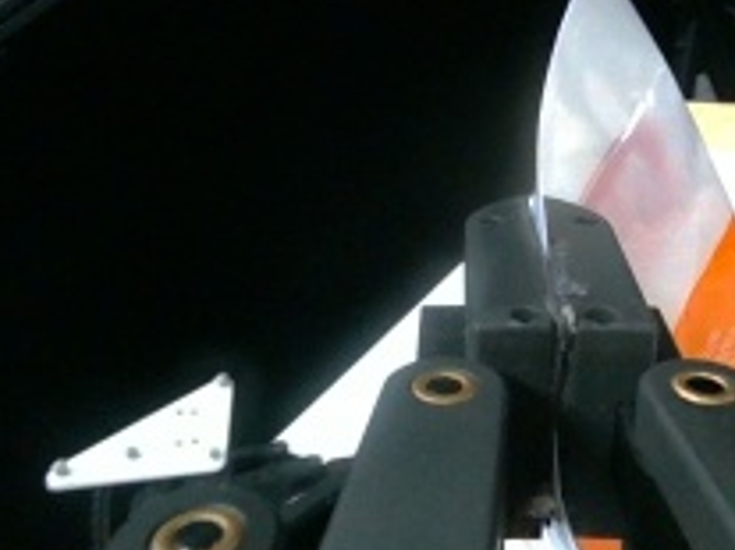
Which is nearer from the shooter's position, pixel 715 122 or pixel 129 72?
pixel 715 122

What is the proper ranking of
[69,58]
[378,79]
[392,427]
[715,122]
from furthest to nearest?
[378,79] → [69,58] → [715,122] → [392,427]

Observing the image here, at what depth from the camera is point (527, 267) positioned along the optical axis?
93mm

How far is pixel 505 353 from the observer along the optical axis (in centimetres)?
8.2

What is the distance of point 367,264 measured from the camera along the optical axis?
132.3cm

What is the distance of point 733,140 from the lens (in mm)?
542

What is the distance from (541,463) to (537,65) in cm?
138.6

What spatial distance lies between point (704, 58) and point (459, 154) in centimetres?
59.6

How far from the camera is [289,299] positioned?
1.283 metres

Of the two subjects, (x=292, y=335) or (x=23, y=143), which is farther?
(x=292, y=335)

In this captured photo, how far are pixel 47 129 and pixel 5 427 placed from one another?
43.2 centimetres

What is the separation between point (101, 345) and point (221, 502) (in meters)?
1.193

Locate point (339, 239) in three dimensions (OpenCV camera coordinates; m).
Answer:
(-0.043, -0.060, 1.290)

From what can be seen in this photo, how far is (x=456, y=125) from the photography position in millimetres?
1332

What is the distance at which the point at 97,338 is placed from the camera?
1.188 metres

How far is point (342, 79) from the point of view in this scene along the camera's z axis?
1.225 m

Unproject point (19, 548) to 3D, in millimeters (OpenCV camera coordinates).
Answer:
(-508, 402, 1227)
